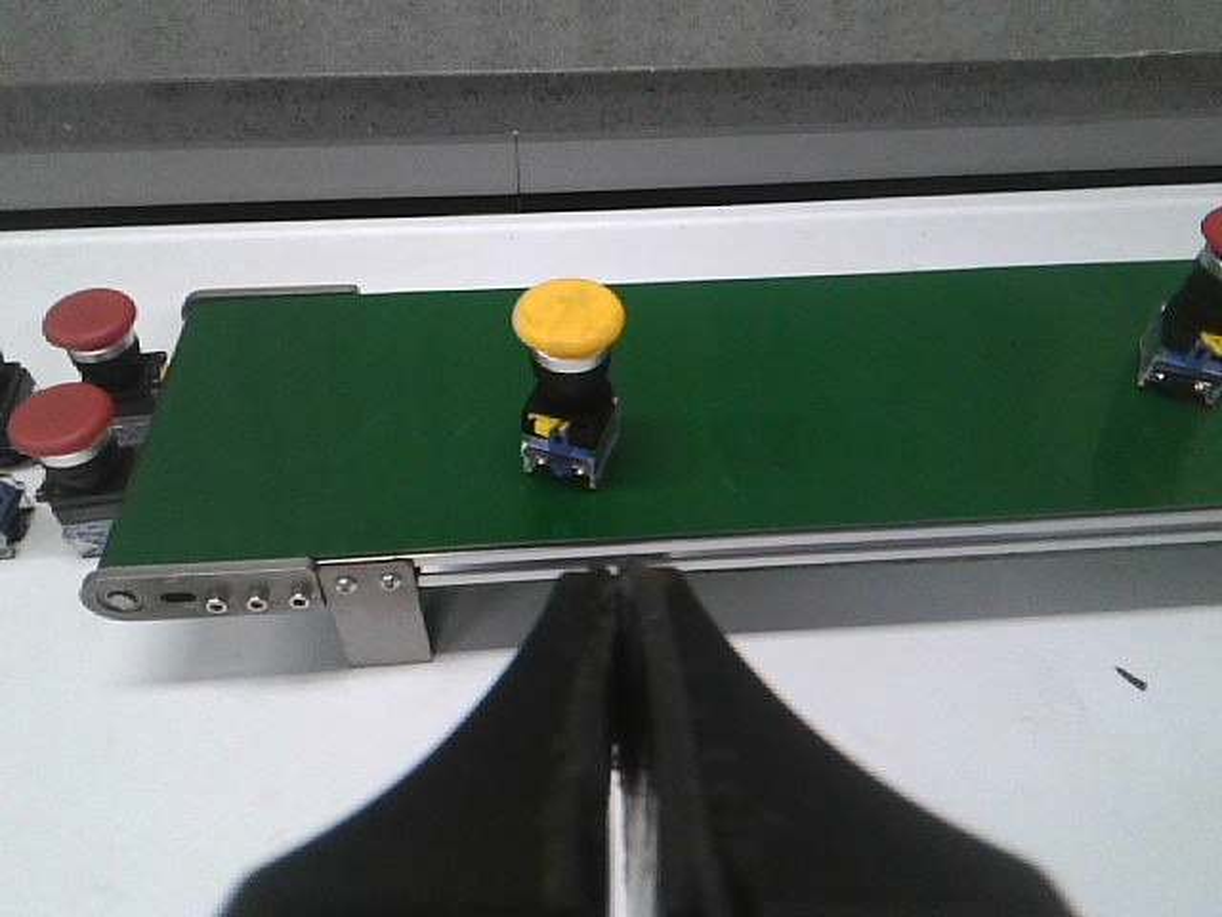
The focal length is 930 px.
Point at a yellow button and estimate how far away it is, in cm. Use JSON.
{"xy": [569, 316], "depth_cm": 31.8}
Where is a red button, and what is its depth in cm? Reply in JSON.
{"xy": [90, 319], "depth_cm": 41.1}
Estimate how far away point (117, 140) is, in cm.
54.6
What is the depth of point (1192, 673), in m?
0.387
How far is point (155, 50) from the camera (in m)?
0.540
